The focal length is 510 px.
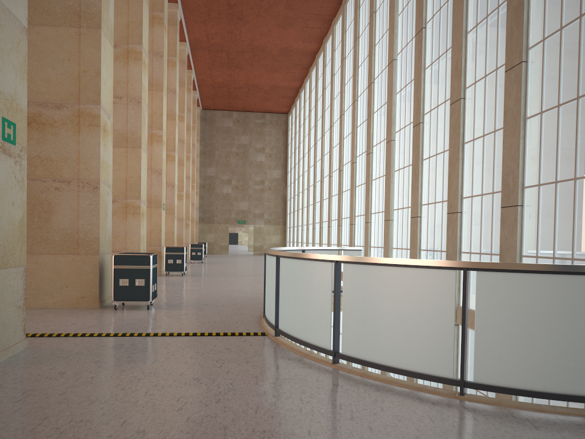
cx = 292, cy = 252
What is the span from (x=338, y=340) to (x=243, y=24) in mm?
33484

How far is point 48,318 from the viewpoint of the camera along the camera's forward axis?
477 inches

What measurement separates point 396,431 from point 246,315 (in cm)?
815

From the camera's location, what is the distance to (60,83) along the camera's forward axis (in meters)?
13.8

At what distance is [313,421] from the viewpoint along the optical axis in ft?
18.3

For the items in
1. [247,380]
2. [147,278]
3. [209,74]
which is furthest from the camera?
[209,74]

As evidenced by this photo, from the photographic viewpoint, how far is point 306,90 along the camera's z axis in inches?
1889

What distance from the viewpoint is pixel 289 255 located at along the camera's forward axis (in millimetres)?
9406

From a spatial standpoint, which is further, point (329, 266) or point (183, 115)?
point (183, 115)

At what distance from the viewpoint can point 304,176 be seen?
158ft

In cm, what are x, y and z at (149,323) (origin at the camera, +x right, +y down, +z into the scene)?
(-331, 164, 1175)

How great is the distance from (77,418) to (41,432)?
45cm

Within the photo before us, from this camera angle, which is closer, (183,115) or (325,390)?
(325,390)

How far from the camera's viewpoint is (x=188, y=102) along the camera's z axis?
152 ft

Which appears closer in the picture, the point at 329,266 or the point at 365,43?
the point at 329,266

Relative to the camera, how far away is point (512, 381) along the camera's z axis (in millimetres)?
6294

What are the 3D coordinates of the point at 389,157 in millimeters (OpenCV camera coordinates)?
(4311, -4210, 22375)

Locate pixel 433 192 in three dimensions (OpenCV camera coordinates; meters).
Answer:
(5.00, -2.11, 17.88)

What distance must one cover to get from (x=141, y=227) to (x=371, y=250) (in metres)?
11.3

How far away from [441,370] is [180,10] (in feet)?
111

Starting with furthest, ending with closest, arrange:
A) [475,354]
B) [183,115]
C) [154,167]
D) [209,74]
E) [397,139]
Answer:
[209,74]
[183,115]
[154,167]
[397,139]
[475,354]

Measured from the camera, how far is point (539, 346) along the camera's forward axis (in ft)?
20.2

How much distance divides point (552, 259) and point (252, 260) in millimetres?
36939
